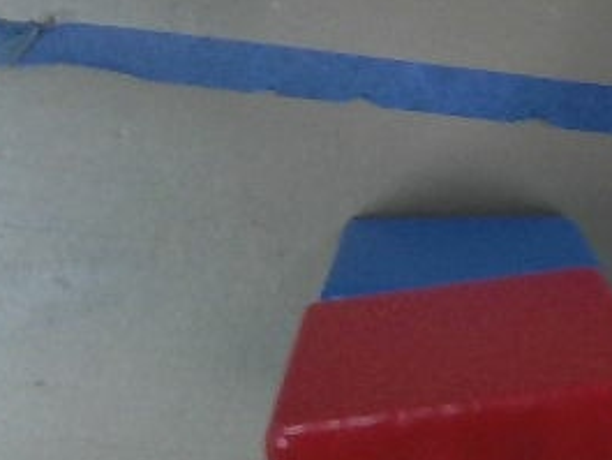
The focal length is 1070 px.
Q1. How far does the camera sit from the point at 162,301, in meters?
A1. 0.233 m.

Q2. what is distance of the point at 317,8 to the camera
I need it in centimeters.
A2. About 21.3 cm from the camera.

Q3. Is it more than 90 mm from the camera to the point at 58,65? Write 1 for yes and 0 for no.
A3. 1

